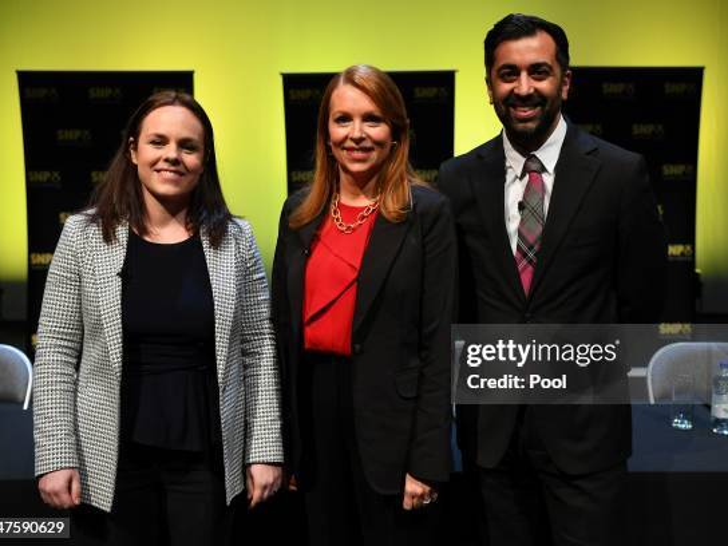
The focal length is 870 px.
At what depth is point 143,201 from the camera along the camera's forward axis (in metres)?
1.94

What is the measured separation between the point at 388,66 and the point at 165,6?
178 centimetres

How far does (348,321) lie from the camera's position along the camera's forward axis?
1902mm

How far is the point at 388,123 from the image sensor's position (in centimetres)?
192

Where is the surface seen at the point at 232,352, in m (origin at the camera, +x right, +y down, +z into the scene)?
(-0.29, 0.17, 1.91)

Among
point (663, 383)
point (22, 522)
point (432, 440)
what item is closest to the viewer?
point (432, 440)

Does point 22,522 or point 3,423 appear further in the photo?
point 3,423

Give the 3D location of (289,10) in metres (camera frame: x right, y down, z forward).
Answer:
(-0.57, -2.01, 6.70)

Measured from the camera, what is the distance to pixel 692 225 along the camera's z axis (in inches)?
250

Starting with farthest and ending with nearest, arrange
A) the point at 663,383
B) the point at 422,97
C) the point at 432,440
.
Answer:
the point at 422,97 > the point at 663,383 > the point at 432,440

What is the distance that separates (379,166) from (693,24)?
18.8 feet

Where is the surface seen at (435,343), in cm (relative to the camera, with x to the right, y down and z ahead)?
(16, 15, 190)

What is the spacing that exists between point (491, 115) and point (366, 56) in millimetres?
1079

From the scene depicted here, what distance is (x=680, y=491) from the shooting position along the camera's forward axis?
2325mm

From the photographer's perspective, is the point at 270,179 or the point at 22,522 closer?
the point at 22,522

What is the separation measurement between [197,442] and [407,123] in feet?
2.71

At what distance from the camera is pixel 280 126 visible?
690 centimetres

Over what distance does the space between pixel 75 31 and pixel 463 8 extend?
3.00 m

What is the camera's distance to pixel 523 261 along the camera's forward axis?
1.95 metres

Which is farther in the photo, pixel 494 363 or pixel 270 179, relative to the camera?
pixel 270 179

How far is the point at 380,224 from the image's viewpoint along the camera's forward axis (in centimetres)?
191

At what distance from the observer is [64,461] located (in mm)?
1831

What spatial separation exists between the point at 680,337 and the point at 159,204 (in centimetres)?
528
